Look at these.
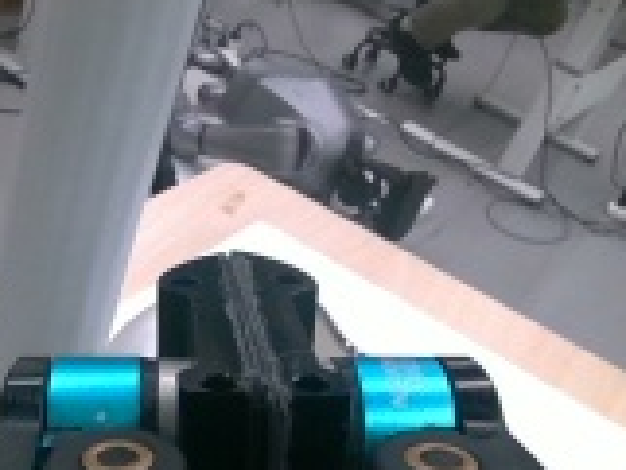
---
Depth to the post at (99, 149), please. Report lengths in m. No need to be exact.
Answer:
~0.1 meters
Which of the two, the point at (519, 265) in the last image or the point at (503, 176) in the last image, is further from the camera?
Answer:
the point at (503, 176) in the last image
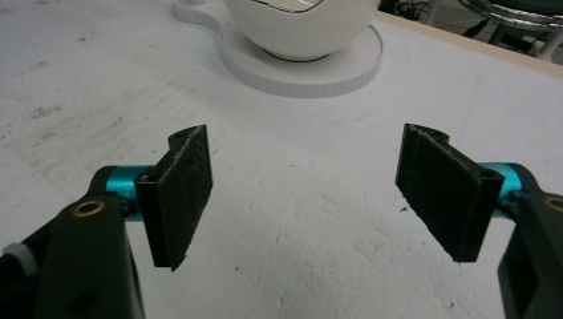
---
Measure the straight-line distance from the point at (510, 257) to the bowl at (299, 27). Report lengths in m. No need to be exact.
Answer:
~0.2 meters
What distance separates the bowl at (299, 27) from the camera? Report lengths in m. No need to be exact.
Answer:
~0.2 meters
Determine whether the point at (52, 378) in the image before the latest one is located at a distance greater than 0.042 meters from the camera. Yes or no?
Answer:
yes
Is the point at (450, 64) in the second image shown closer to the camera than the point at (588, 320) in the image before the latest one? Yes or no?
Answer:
yes
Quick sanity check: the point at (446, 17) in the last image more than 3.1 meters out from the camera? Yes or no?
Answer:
no
